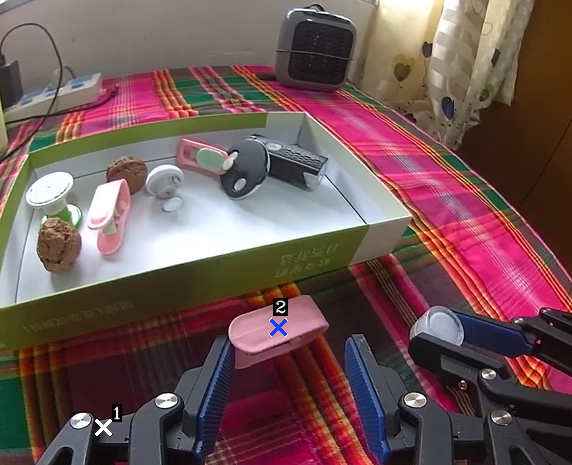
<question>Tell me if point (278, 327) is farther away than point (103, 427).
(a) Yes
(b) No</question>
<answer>a</answer>
